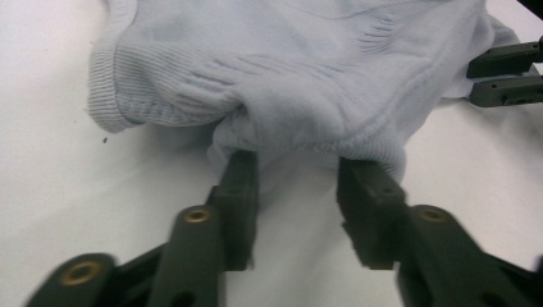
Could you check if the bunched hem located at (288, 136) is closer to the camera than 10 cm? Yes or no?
Yes.
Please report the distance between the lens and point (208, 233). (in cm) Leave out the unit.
6.4
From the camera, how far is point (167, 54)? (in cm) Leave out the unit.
8.5
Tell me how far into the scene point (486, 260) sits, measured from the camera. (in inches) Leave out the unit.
2.2
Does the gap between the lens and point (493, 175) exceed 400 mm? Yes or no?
No.
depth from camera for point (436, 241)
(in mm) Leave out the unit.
61
